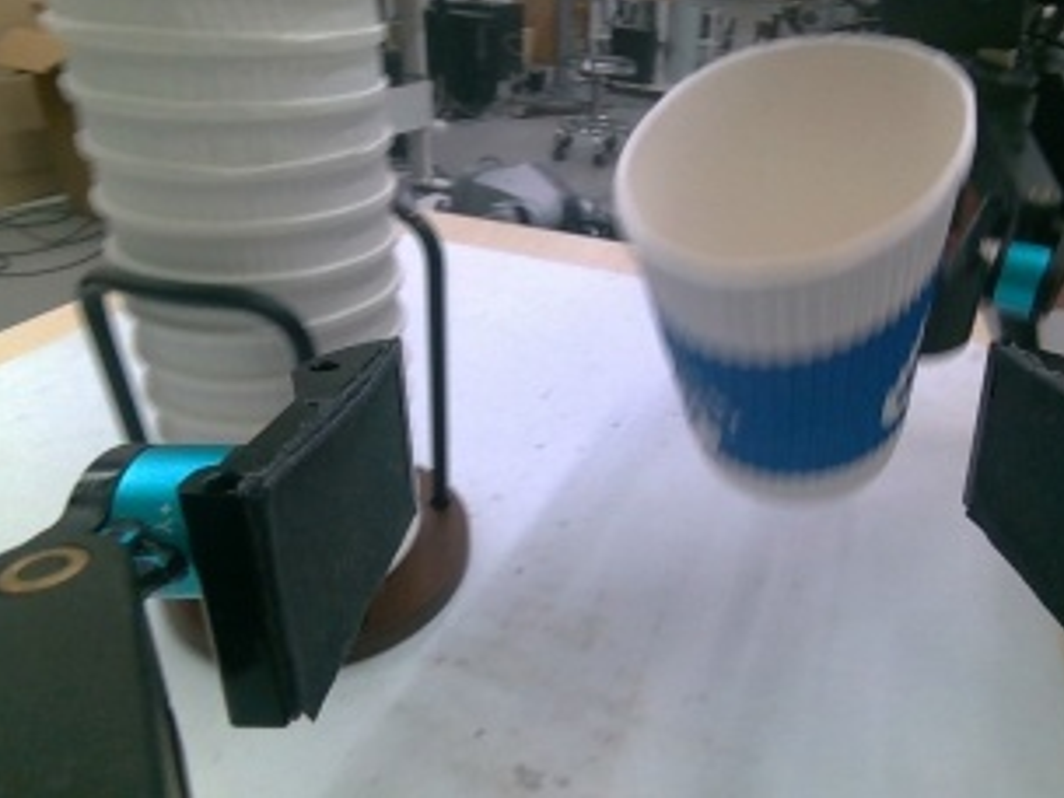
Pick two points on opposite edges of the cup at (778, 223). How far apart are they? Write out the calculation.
Physical size: about 9.7 cm
Endpoints: (717, 461), (826, 41)
Size in the image = sqrt((826 - 717)^2 + (461 - 41)^2) = 434 px
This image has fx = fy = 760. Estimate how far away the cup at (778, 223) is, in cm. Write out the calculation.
Depth = focal length * physical size / size in the image = 760 * 9.7 / 434 = 17.0 cm
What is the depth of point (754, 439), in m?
0.170
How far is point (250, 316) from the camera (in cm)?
19.8
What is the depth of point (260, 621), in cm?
6.9
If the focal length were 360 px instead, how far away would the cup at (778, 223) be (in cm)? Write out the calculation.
Depth = focal length * physical size / size in the image = 360 * 9.7 / 434 = 8.0 cm
